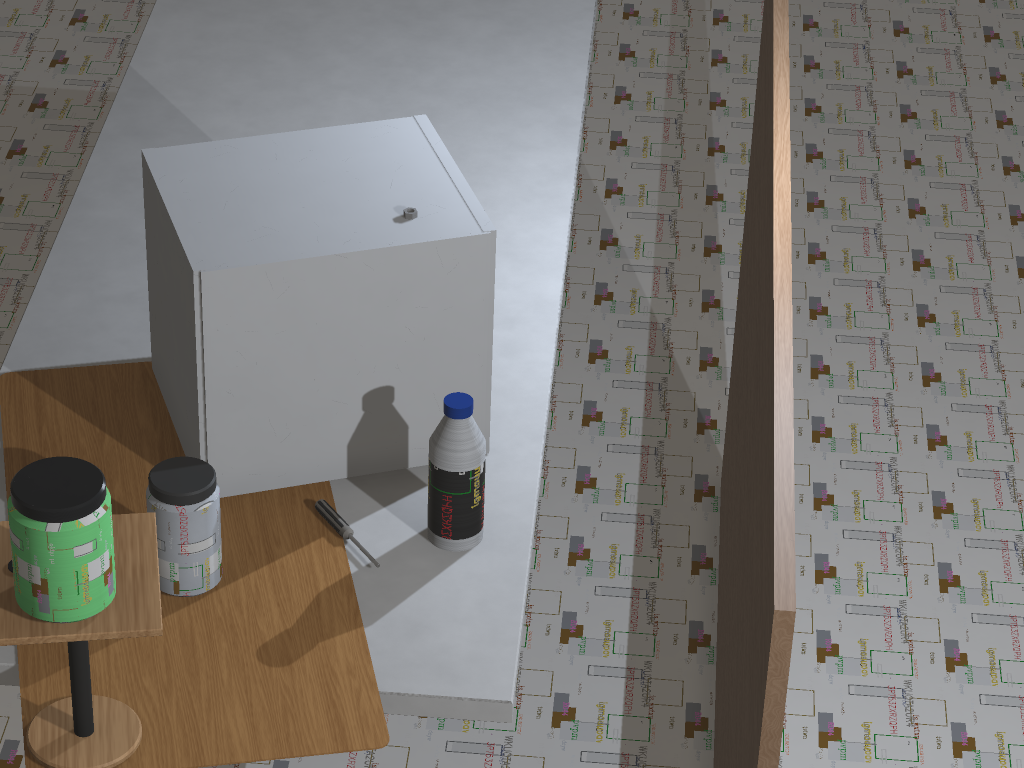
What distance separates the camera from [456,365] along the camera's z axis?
9.554 feet

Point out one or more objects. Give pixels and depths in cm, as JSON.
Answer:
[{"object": "bottle", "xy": [456, 477], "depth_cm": 279.7}]

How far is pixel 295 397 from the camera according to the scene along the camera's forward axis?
9.417 feet

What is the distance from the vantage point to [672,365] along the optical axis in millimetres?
4721

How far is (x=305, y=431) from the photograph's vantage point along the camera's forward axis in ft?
9.508

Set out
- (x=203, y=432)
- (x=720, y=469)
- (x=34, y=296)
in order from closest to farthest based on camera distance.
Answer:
1. (x=203, y=432)
2. (x=34, y=296)
3. (x=720, y=469)

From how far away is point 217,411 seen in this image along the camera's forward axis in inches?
112.19

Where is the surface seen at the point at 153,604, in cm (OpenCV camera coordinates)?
(-31.7, 19.5, 245.0)

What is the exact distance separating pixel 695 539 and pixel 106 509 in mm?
2029

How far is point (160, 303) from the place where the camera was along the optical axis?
117.49 inches

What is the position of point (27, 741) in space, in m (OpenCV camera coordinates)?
(-0.450, 0.332, 2.572)

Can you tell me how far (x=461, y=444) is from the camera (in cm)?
278.3

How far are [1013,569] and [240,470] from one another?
1.745m

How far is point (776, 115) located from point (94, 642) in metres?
1.137

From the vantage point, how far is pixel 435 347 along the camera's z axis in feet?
9.485

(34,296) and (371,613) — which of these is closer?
(371,613)

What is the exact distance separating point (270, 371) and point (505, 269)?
54.5 centimetres

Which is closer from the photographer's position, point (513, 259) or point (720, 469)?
point (513, 259)
